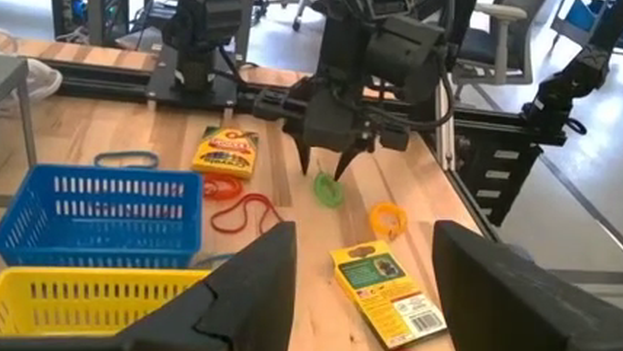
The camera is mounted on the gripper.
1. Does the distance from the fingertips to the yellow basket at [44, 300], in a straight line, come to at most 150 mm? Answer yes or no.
no
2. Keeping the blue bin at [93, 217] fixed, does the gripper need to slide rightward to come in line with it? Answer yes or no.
no
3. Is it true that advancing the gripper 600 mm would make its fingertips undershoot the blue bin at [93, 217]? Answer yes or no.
no
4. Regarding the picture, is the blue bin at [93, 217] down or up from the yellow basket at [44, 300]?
up
